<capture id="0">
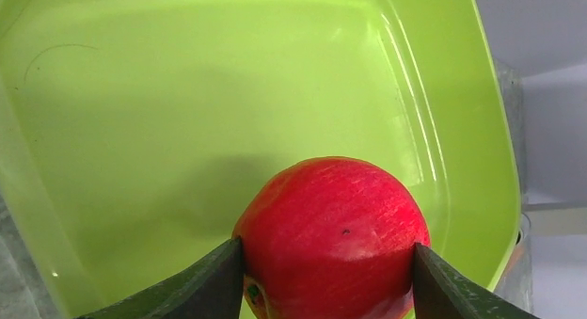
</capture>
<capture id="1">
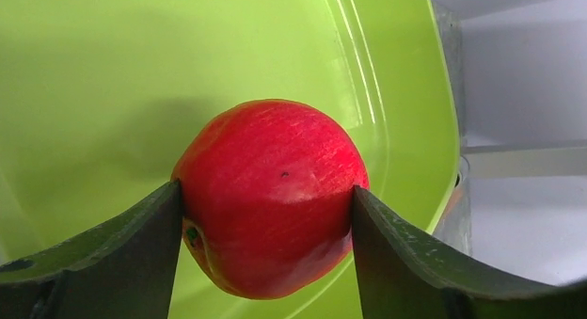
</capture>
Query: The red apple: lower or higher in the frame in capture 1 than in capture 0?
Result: higher
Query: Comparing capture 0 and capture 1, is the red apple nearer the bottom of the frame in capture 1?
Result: no
